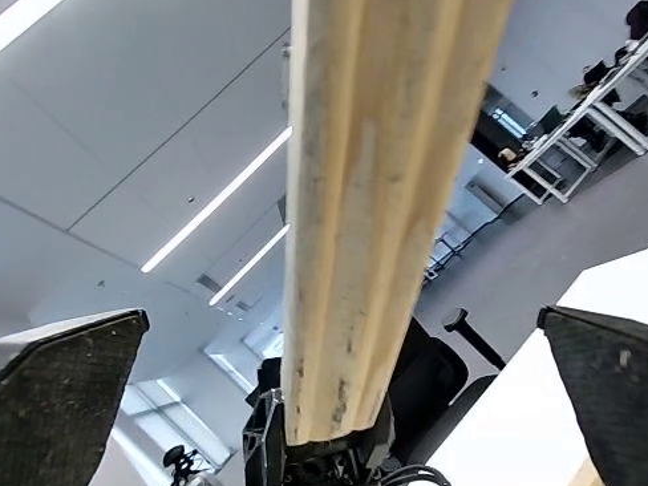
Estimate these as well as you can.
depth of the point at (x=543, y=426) 514 millimetres
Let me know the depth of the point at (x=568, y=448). 439 millimetres
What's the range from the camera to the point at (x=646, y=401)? 59 millimetres
